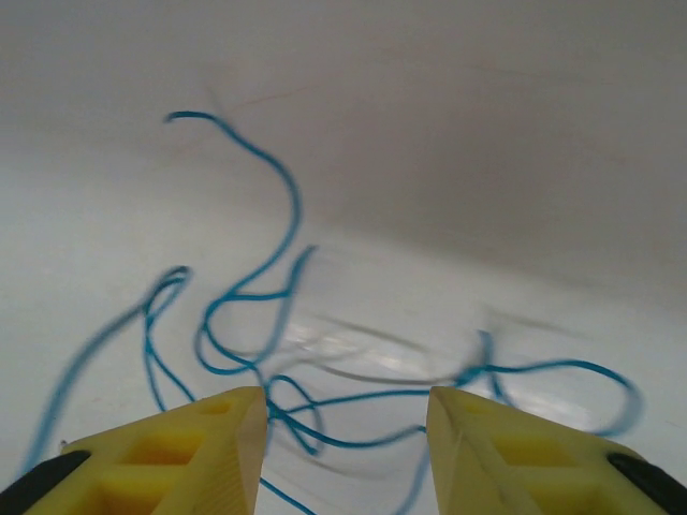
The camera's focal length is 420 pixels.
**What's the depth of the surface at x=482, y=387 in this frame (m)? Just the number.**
0.140

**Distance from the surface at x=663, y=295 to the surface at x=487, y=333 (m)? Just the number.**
0.049

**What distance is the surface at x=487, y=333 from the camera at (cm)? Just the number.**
13.6

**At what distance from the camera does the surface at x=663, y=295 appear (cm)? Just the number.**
11.8

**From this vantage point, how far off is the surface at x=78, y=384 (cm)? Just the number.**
20.2

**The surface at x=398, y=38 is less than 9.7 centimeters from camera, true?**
No

